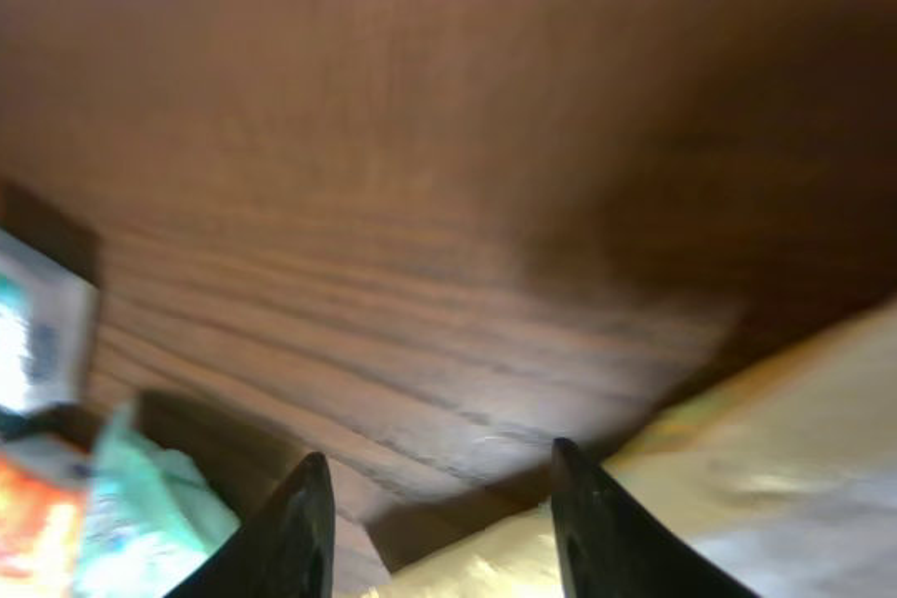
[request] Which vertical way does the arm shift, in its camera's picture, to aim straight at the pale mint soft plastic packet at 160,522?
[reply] Down.
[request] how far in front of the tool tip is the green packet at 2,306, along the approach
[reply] 9.6 cm.
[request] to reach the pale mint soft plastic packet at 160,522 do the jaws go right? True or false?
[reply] False.
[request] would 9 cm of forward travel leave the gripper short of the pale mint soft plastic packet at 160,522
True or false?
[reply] False.
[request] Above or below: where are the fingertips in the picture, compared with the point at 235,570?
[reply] Above.
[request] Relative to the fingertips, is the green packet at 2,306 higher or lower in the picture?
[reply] Higher.
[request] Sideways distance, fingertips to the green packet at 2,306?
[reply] 15.0 cm to the left.
